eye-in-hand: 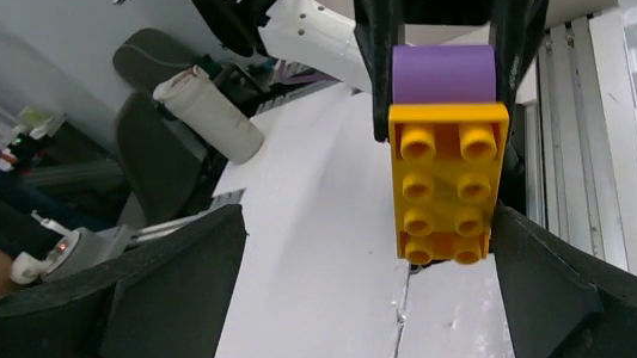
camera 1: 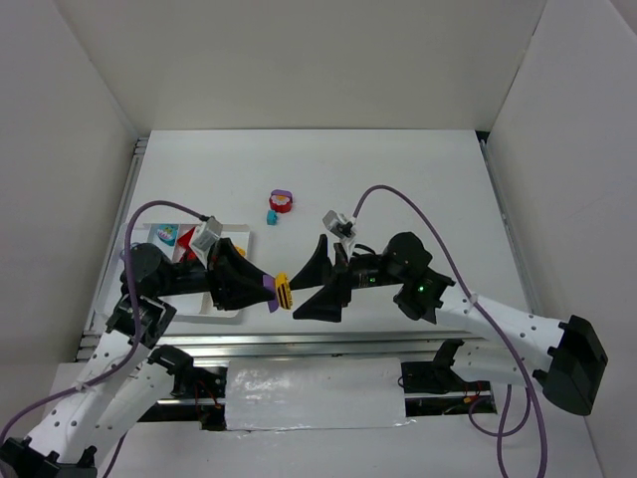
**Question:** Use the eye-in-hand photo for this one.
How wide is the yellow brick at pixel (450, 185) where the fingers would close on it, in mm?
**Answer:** 31 mm

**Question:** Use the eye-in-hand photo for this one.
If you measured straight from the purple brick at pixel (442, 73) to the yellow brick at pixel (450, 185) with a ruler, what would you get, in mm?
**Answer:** 35 mm

